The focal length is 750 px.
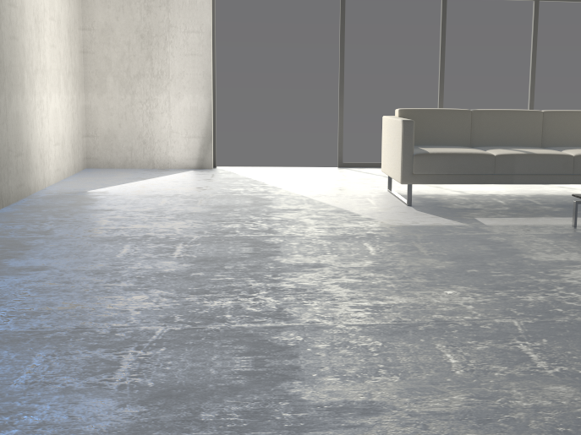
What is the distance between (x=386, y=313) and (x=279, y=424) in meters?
0.95

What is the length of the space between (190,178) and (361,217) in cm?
236

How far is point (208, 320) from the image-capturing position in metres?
2.59

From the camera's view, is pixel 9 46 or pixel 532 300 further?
pixel 9 46

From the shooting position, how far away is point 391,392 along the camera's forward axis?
6.47ft

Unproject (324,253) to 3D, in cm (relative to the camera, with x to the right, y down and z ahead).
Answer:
(16, 18, 363)

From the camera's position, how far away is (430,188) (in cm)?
604

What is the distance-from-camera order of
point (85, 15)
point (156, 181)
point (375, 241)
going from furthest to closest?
point (85, 15)
point (156, 181)
point (375, 241)

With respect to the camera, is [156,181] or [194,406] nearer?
[194,406]

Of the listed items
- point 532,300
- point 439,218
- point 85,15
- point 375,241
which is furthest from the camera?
point 85,15

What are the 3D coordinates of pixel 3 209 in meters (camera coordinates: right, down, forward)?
(-1.82, -0.06, 4.91)

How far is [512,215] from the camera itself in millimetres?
4746

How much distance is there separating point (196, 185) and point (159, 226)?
1.85 metres

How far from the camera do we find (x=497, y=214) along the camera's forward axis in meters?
4.78

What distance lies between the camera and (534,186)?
20.5ft

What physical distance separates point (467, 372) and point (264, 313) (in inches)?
32.3

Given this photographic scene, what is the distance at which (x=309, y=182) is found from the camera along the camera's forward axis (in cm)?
642

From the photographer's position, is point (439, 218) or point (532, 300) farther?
point (439, 218)

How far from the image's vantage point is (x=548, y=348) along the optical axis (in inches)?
90.4

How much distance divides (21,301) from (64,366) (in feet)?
2.42

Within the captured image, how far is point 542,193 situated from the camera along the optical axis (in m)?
5.83

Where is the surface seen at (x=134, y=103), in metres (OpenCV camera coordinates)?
(-1.49, -1.09, 7.24)

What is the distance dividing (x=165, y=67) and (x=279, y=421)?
5.84 meters
